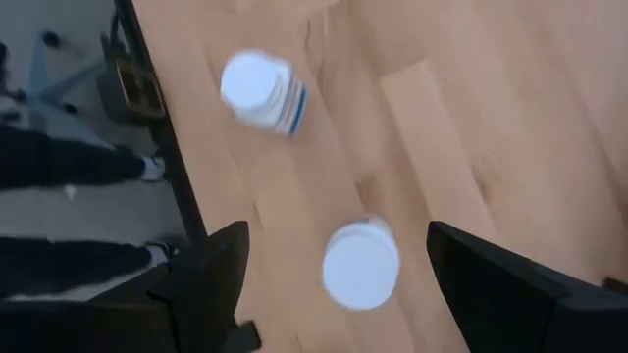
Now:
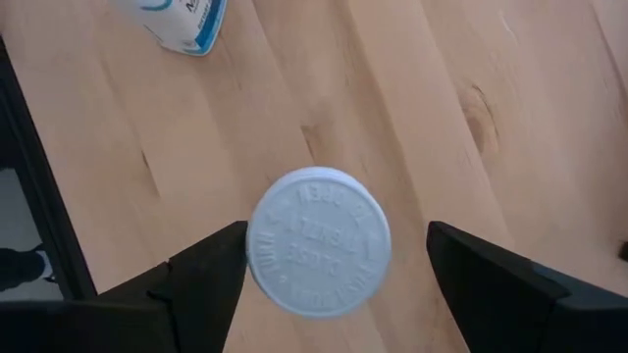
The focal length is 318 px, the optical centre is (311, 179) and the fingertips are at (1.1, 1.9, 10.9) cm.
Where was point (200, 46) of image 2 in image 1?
[290, 134]
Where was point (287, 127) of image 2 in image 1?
[345, 183]
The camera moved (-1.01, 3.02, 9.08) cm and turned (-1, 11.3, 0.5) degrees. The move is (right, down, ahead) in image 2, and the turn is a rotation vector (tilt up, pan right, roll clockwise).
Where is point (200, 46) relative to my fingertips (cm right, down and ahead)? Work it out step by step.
In image 1: (290, 134)
Lens distortion: small
Without the rotation = (290, 134) rotated by (1, -11.3, -0.5) degrees = (225, 127)
Shift in y = 127 - 46 = 81 px
Pixels from centre = 127 - 179 = -52 px
Depth = (focal length * move down - pixels from centre * move ahead) / shift = (318 * 3.02 - (-52) * 9.08) / 81 = (960.36 - (-472.16)) / 81 = 1432.52 / 81 = 17.7 cm
Right of the camera = (x - centre x) * depth / focal length = (200 - 311) * 17.7 / 318 = -6.2 cm
Down from the camera = (y - centre y) * depth / focal length = (46 - 179) * 17.7 / 318 = -7.4 cm
From the fingertips = (right, down, depth) - fingertips = (-6.2, -7.4, 17.7) - (1.1, 1.9, 10.9) = (-7.3, -9.3, 6.8) cm
Between the fingers? no
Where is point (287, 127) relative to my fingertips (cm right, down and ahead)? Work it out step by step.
In image 1: (345, 183)
Lens distortion: small
Without the rotation = (345, 183) rotated by (1, -11.3, -0.5) degrees = (282, 177)
Shift in y = 177 - 127 = 50 px
Pixels from centre = 177 - 179 = -2 px
Depth = (focal length * move down - pixels from centre * move ahead) / shift = (318 * 3.02 - (-2) * 9.08) / 50 = (960.36 - (-18.16)) / 50 = 978.52 / 50 = 19.6 cm
Right of the camera = (x - centre x) * depth / focal length = (287 - 311) * 19.6 / 318 = -1.5 cm
Down from the camera = (y - centre y) * depth / focal length = (127 - 179) * 19.6 / 318 = -3.2 cm
From the fingertips = (right, down, depth) - fingertips = (-1.5, -3.2, 19.6) - (1.1, 1.9, 10.9) = (-2.6, -5.1, 8.7) cm
Between the fingers? no
